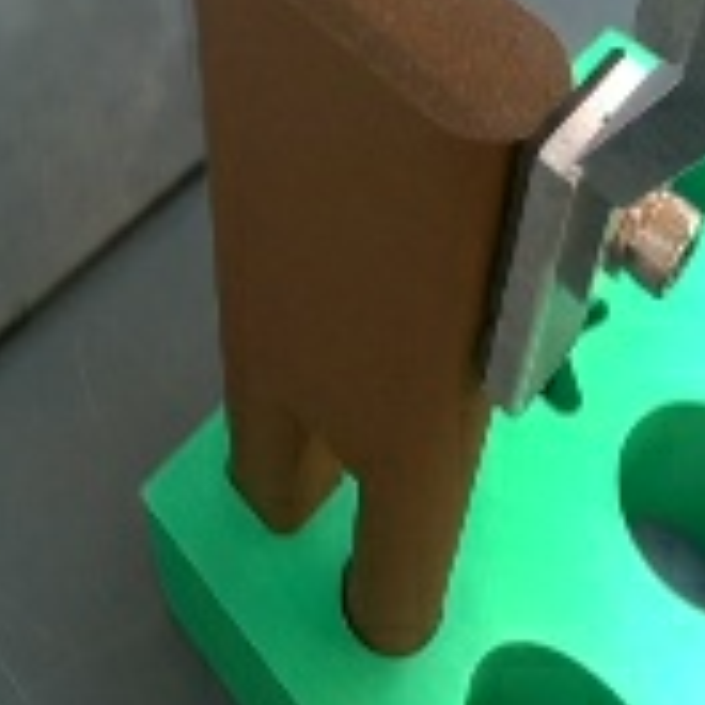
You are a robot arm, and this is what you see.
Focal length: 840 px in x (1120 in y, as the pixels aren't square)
From the camera, how far is the spot at pixel (275, 194)?
a. 10 in
b. 6 in
Answer:
b.
I want to know how far the spot at pixel (125, 702) is from the camera.
a. 10 in
b. 42 in
c. 5 in
d. 20 in
Answer:
a.
camera to the spot at pixel (360, 333) distance pls
a. 1 in
b. 6 in
c. 12 in
d. 3 in
Answer:
b.
Between the spot at pixel (451, 8) and the spot at pixel (595, 659), how far is it?
a. 10 in
b. 21 in
c. 5 in
Answer:
c.
Which would the camera see as farther away: the spot at pixel (504, 419) or the spot at pixel (392, 627)?
a. the spot at pixel (504, 419)
b. the spot at pixel (392, 627)
Answer:
a.
